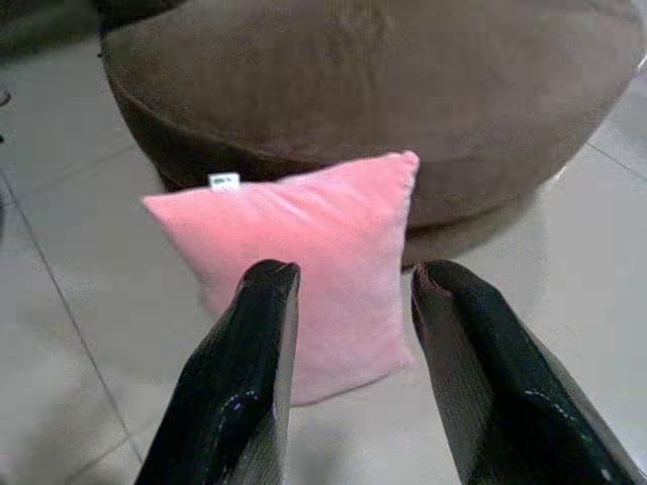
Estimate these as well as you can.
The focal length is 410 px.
Input: Is point (136,95) nearer than 0.38 metres to the camera or not? Return a boolean.
Output: false
Input: If I'm looking through this camera, how far away is point (375,435)?
Output: From where the picture was taken, point (375,435) is about 0.594 metres away.
Input: How far from the camera would you say point (458,63) is?
Output: Seen from the camera, point (458,63) lies at a depth of 0.460 metres.
Input: How far is point (136,95) located from point (463,127)?
Output: Measured point to point, point (136,95) and point (463,127) are 0.384 metres apart.
